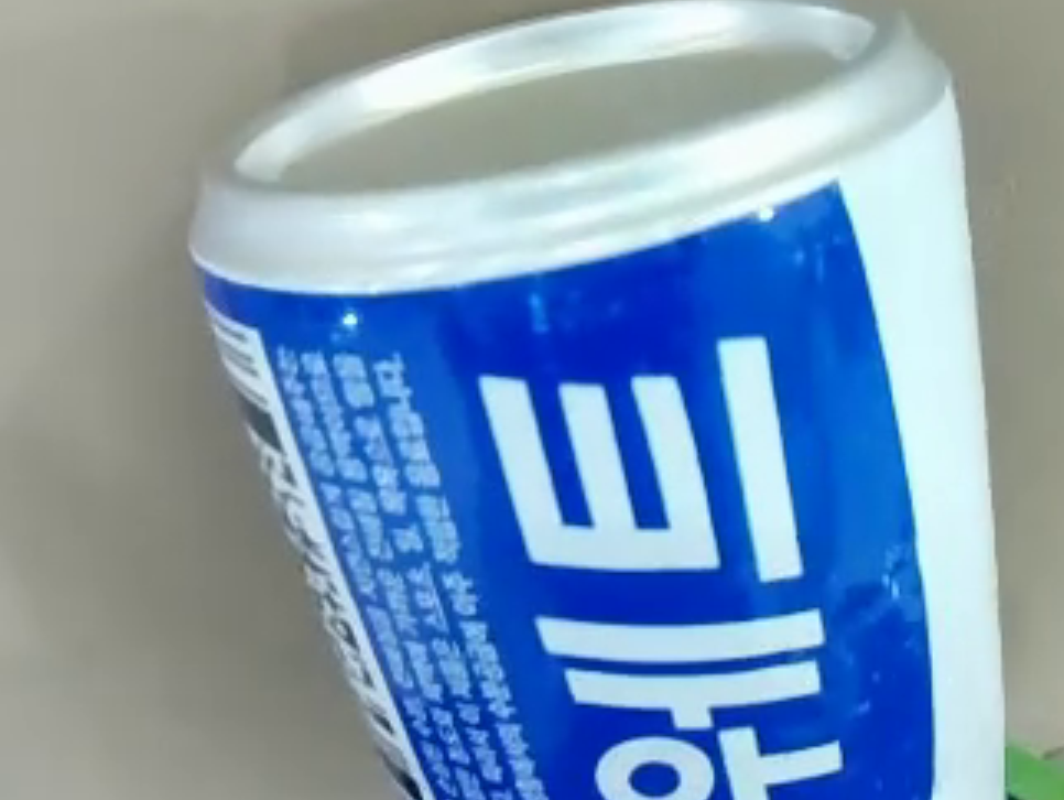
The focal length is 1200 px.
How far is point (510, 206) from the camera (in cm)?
6.5
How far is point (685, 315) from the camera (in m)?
0.07
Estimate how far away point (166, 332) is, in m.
0.10
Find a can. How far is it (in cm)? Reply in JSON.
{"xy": [589, 302], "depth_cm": 6.5}
